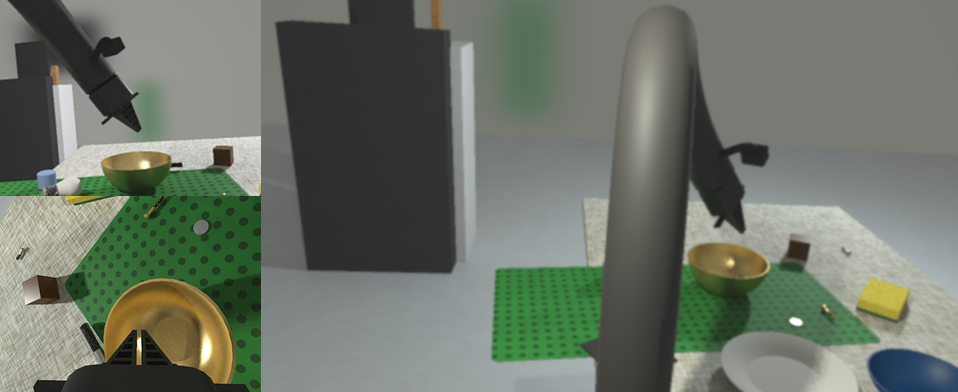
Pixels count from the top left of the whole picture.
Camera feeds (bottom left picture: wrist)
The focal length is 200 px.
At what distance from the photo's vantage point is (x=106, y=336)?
26.0cm

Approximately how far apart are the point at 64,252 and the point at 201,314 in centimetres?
27.2

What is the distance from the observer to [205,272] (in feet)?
0.86

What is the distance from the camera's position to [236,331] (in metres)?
0.24

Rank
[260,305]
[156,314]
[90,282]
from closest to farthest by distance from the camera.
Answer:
[260,305], [156,314], [90,282]

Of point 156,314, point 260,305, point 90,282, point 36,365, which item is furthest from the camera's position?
point 36,365

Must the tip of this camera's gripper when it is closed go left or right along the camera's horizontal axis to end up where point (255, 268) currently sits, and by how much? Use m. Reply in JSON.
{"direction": "right", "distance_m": 0.137}

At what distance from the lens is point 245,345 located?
23.7cm

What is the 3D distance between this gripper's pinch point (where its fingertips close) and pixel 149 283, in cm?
8.4

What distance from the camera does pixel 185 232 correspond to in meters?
0.28

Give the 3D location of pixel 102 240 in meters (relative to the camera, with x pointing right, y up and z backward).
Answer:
(-0.048, 0.090, -0.343)

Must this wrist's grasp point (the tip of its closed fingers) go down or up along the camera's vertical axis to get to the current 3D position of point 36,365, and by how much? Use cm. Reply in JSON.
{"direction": "down", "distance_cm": 11.2}

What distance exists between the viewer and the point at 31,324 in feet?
1.39

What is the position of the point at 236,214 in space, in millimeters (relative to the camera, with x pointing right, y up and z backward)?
(129, 97, -247)

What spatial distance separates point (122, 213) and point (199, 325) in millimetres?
208

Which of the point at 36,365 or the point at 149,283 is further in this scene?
the point at 36,365

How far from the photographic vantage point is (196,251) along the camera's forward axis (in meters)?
0.27

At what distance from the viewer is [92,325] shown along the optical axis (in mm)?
345

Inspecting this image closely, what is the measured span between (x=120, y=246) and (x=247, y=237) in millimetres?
177

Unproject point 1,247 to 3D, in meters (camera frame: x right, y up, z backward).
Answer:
(-0.307, 0.110, -0.486)

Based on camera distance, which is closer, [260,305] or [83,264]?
[260,305]

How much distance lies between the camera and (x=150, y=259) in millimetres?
299

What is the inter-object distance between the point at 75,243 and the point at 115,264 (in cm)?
10.2

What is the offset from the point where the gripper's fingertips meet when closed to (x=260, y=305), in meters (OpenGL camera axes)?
(0.141, 0.019, -0.065)

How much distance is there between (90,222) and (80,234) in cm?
2.8

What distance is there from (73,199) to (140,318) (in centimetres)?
23.5
